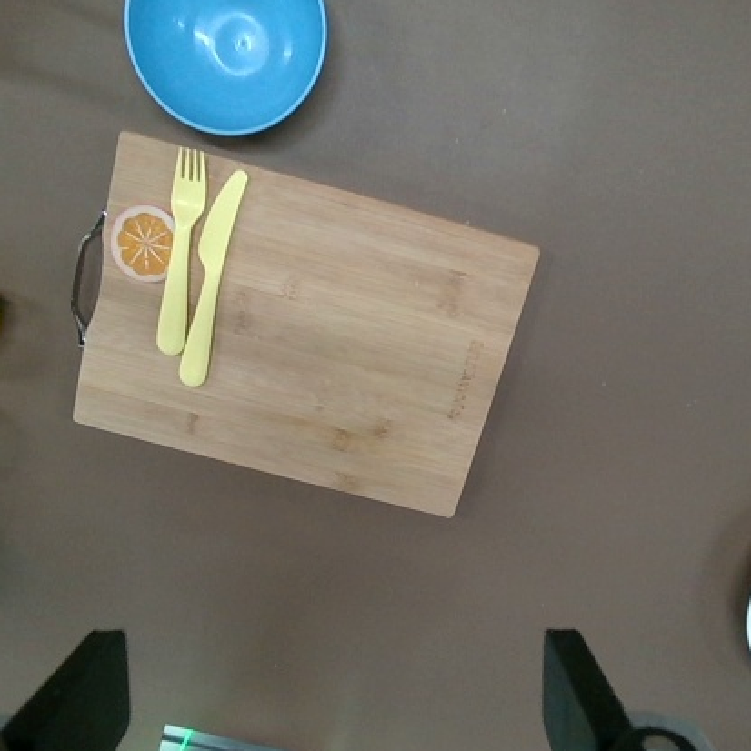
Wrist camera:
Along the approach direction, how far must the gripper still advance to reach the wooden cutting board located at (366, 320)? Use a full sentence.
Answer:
Measured along the approach axis, the fingertips are short of the wooden cutting board located at (366, 320) by 40.0 cm.
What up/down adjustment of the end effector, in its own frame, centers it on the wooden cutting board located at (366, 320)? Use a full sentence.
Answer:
The up/down offset of the wooden cutting board located at (366, 320) from the tool axis, in the gripper's frame, is 7.3 cm up.
